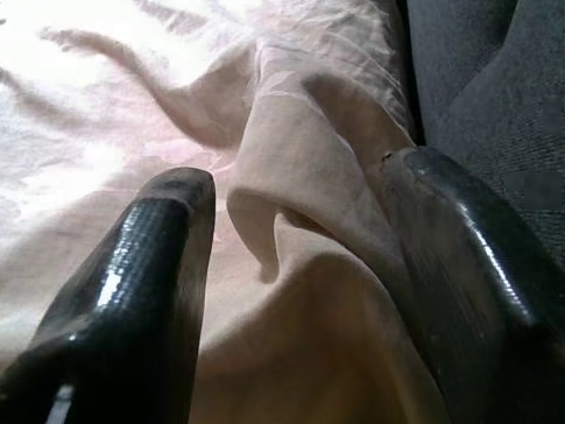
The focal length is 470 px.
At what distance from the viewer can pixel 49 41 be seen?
1.108 ft

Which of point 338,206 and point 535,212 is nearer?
point 535,212

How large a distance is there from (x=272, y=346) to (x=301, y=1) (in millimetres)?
272

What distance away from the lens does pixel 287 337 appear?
0.126 m

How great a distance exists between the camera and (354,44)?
288 millimetres

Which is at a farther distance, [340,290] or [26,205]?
[26,205]

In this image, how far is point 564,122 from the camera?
4.30 inches

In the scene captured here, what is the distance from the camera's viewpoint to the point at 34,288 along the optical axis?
6.83 inches

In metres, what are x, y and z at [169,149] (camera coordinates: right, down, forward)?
(-0.056, -0.031, 0.232)

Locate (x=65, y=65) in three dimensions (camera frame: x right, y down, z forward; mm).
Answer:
(-143, -97, 307)

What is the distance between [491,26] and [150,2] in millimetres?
262

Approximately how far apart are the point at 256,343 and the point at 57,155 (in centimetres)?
17.5

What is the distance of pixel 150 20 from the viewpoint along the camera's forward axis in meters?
0.328

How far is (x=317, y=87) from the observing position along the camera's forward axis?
0.569 ft

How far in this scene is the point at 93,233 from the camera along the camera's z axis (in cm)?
19.4

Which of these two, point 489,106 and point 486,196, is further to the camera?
point 489,106

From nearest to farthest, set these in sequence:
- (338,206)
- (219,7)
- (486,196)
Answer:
1. (486,196)
2. (338,206)
3. (219,7)

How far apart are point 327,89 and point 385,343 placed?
9.7 cm

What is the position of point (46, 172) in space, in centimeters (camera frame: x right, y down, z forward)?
(-11.8, -2.0, 23.6)

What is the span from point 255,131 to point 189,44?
15.0 centimetres

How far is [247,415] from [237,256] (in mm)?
59

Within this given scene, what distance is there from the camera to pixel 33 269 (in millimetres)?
183

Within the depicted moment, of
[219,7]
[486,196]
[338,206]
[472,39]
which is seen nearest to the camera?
[486,196]
